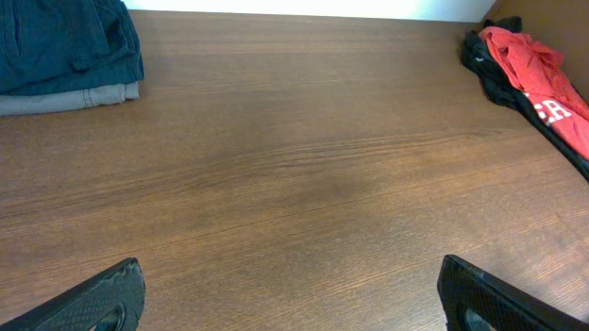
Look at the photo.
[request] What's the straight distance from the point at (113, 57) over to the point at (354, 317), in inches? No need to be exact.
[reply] 17
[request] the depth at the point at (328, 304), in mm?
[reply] 332
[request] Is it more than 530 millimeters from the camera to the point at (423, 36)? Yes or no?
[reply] yes
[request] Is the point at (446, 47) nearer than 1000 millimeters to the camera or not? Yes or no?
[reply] yes
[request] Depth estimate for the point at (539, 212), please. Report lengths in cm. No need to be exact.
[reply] 50
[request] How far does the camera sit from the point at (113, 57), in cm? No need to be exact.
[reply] 41
